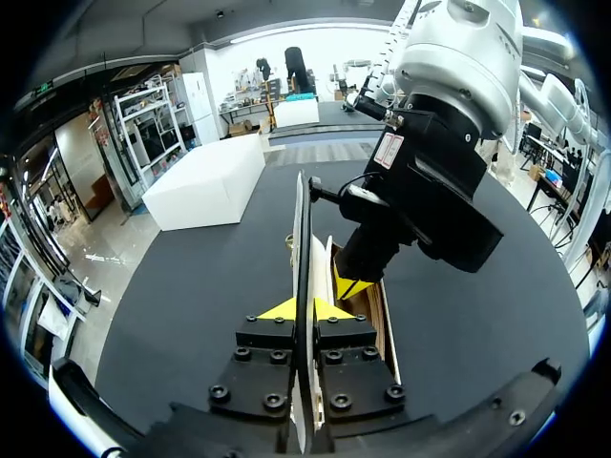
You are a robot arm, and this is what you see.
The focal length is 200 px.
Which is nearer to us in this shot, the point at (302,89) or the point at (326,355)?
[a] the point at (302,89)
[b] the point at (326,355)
[b]
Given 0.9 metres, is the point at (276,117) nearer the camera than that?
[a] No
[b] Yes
[a]
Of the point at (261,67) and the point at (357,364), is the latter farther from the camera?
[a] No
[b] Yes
[a]
